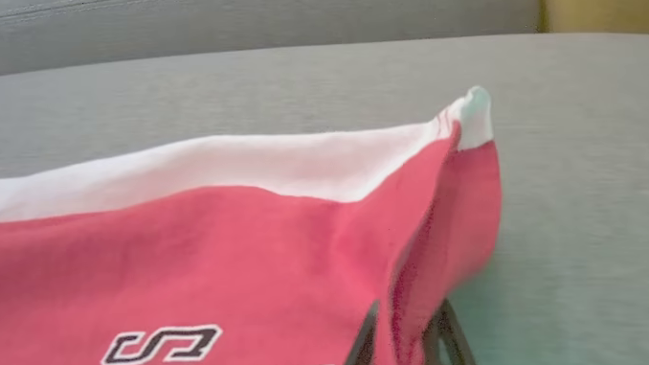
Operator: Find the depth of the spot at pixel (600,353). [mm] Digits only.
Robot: 127
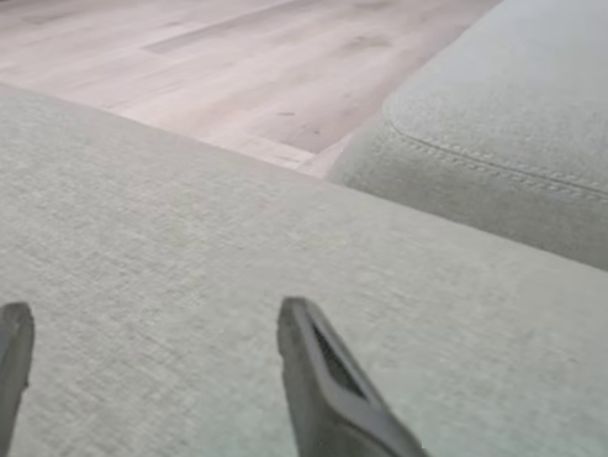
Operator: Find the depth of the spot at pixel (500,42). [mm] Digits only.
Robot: 571
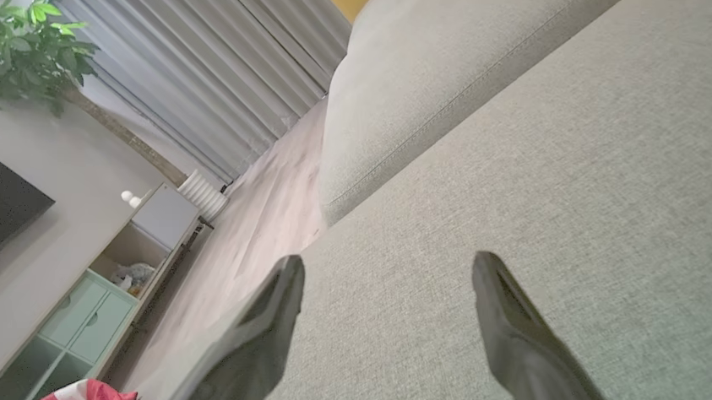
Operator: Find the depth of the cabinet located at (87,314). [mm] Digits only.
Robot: 2126
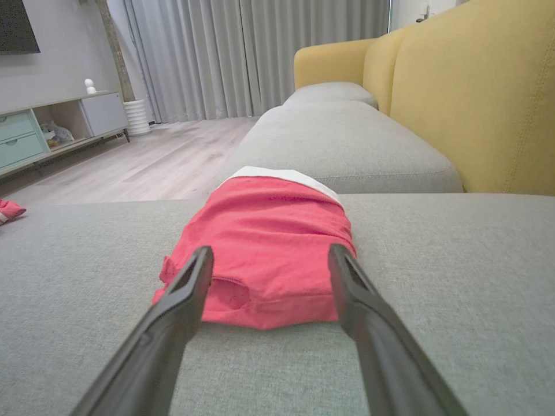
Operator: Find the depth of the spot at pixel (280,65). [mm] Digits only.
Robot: 3443
